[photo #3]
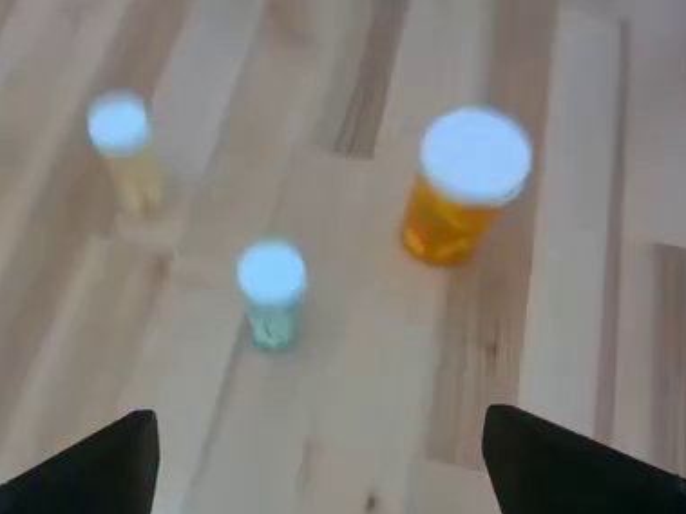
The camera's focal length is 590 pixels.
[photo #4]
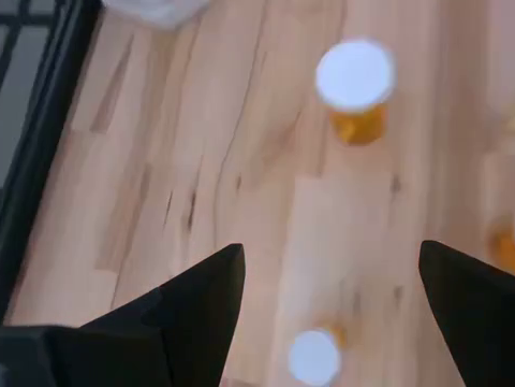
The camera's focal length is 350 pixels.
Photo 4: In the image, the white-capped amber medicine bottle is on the right.
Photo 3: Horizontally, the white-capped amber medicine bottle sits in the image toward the right.
